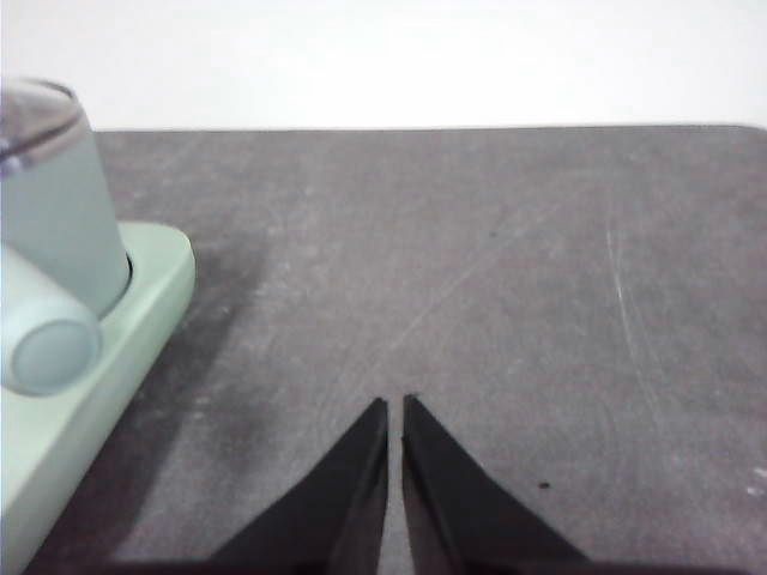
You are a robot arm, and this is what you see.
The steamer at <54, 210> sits 231mm from the camera.
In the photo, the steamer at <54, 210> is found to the left of the gripper.
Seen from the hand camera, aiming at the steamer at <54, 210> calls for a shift up.
